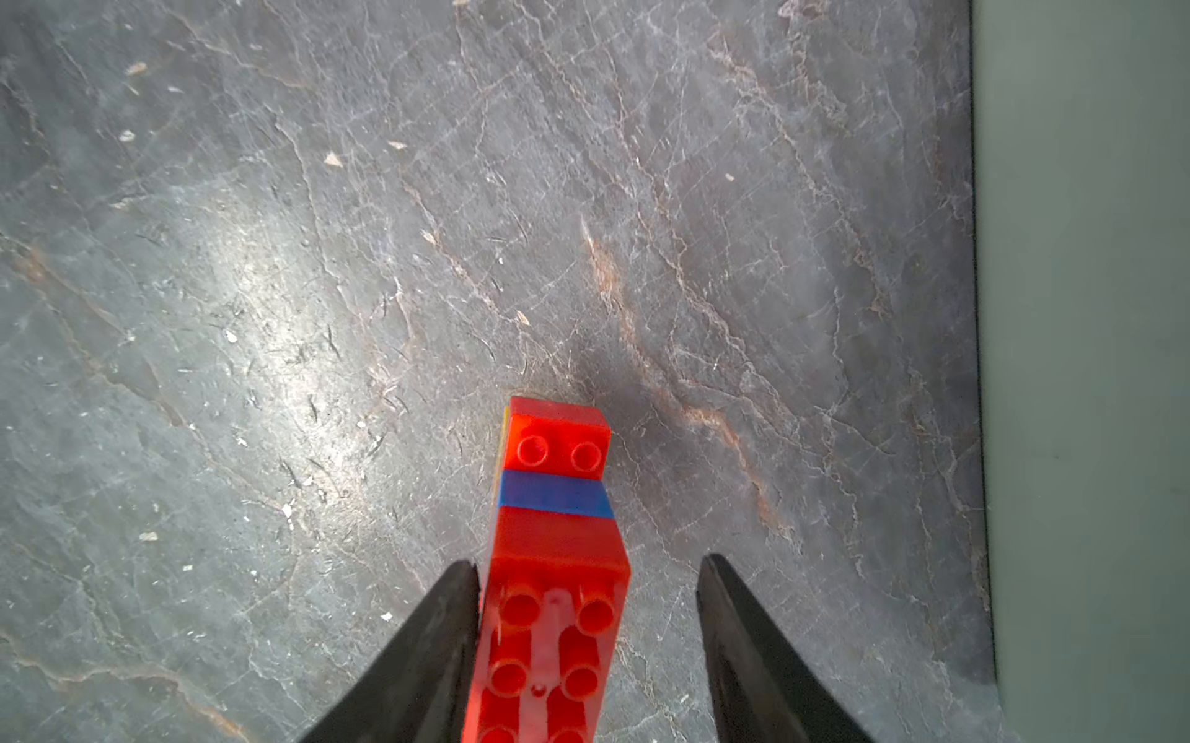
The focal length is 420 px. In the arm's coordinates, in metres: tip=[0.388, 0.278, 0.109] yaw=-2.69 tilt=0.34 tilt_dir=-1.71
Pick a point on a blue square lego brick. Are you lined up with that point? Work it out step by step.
Blue square lego brick: at (535, 491)
Going straight down, the gripper lands at: (589, 597)
Offset right in the picture ≈ -0.011 m
Offset up in the picture ≈ 0.014 m
Picture right, in the arm's axes = (cos(yaw), sin(yaw)) = (cos(-2.69), sin(-2.69)) = (-0.900, -0.436)
Picture up, in the arm's axes = (-sin(yaw), cos(yaw)) = (0.436, -0.900)
Move = offset right × picture right + offset up × picture up = -0.011 × (-0.900, -0.436) + 0.014 × (0.436, -0.900) = (0.016, -0.008) m
Goal = tip + move = (0.388, 0.278) + (0.016, -0.008) = (0.404, 0.270) m
Distance to move = √(0.016² + (-0.008)²) = 0.018 m
Lined up (within 0.02 m)? 0.018 < 0.02, so yes
